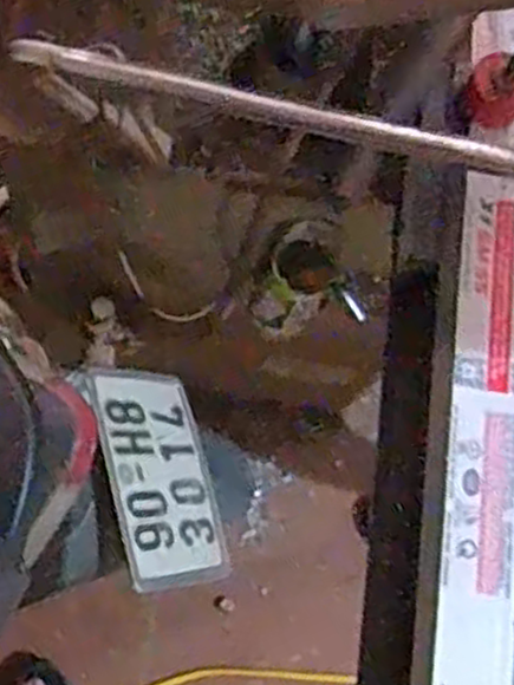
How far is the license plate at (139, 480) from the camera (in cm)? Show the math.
Edge pixels: (119, 369), (189, 584)
Actual span ≈ 20.2 cm
Span in pixels = √((189 − 119)² + (584 − 369)²) = 226 px
Focal length ≈ 890 px
Depth = focal length × actual span / span in pixels = 890 × 20.2 / 226 = 79.5 cm
